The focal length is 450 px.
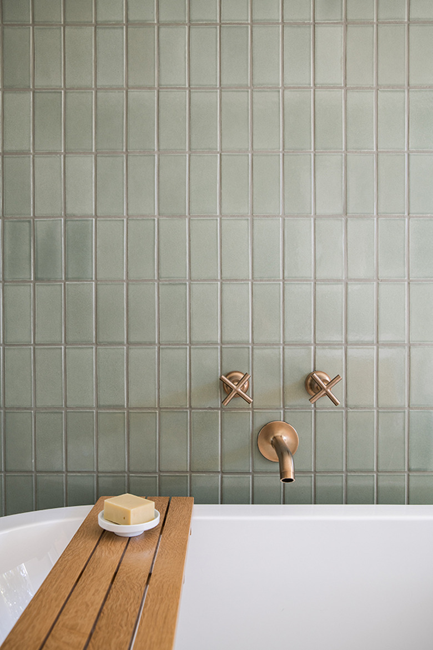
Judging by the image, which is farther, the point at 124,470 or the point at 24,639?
the point at 124,470

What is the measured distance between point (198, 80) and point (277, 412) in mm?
953

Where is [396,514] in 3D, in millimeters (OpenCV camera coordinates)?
(461, 484, 1157)

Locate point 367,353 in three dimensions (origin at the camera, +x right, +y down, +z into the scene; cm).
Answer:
(43, 8, 128)

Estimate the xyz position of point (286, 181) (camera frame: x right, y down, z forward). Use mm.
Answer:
(196, -401, 1264)

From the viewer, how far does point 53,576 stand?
833 mm

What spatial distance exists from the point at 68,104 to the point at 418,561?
153cm

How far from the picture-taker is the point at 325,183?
1267mm

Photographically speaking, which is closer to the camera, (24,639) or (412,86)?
(24,639)

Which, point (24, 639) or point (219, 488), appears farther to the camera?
point (219, 488)

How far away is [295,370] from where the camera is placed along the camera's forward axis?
127 centimetres

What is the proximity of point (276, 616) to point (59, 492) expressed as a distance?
2.19 ft

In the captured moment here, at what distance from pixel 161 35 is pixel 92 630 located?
1.38 meters

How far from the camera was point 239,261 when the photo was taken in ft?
4.16

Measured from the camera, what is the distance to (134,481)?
4.19 ft

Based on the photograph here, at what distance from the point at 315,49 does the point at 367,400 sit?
0.99m

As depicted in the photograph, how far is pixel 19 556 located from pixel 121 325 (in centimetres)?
62

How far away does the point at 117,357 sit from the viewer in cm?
128

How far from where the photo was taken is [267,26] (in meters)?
1.25

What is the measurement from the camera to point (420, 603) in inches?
43.8

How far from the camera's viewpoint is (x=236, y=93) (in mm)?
1258
